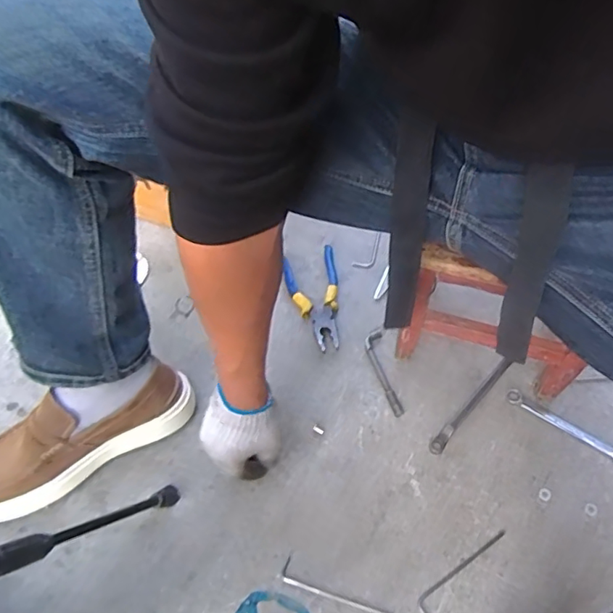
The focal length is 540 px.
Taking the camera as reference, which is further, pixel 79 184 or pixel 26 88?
pixel 79 184

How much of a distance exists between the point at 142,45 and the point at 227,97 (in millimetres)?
135

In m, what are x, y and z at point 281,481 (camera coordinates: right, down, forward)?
(-0.026, 0.228, 0.711)

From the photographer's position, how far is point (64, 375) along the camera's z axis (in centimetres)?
63.2

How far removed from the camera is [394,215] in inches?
18.20

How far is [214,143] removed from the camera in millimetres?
350

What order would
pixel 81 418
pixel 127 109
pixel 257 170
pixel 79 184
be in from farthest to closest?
1. pixel 81 418
2. pixel 79 184
3. pixel 127 109
4. pixel 257 170

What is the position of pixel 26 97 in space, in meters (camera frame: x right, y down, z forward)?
(-0.186, -0.143, 0.407)

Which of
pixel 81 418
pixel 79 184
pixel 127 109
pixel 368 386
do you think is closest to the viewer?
pixel 127 109

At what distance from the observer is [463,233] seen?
1.452 feet

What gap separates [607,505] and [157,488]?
58.3 cm

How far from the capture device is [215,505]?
699 millimetres

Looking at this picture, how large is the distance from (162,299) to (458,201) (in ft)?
1.93

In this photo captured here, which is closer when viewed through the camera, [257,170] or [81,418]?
[257,170]

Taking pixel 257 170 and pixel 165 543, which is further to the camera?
pixel 165 543

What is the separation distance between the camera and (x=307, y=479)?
70.7 centimetres

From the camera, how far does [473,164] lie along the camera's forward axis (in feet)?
1.34

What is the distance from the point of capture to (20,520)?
0.71 meters

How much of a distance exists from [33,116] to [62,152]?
0.03 meters

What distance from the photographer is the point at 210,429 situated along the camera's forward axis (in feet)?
2.06

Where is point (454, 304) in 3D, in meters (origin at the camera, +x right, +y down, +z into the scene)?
(0.246, -0.003, 0.843)

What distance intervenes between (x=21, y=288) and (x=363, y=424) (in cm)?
43.1

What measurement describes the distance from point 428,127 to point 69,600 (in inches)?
25.78
